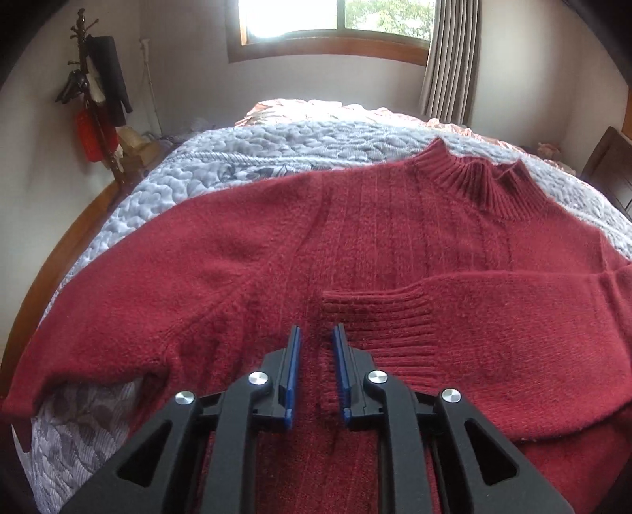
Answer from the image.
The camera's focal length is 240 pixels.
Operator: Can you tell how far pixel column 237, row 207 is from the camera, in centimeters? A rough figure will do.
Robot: 20 cm
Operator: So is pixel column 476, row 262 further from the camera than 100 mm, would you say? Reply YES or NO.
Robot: YES
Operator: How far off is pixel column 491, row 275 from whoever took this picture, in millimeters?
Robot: 144 mm
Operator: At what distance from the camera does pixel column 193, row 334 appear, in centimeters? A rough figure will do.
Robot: 12 cm
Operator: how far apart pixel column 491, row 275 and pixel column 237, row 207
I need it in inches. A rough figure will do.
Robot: 8 in
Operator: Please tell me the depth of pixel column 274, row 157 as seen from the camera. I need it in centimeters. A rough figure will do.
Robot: 26 cm
